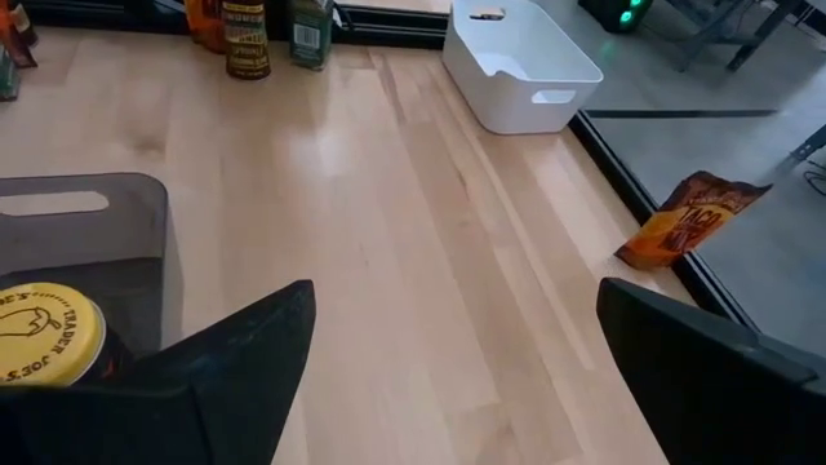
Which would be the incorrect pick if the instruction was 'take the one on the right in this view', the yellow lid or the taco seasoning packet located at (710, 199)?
The yellow lid
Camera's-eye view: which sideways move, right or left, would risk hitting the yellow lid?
Left
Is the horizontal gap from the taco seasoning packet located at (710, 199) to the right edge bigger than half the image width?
No
